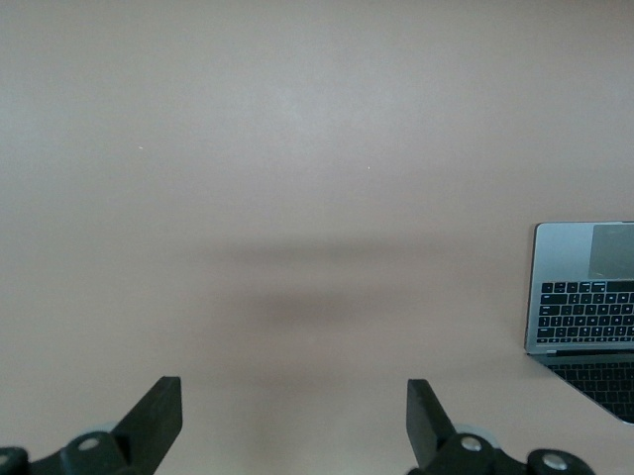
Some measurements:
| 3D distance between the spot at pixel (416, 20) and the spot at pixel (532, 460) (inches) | 22 |
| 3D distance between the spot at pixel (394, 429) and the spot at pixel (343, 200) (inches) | 15 |
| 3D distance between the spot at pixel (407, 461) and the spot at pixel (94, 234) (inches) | 25 |
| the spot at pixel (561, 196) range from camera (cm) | 56 |
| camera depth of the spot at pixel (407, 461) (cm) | 64 |
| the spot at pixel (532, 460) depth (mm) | 98 |
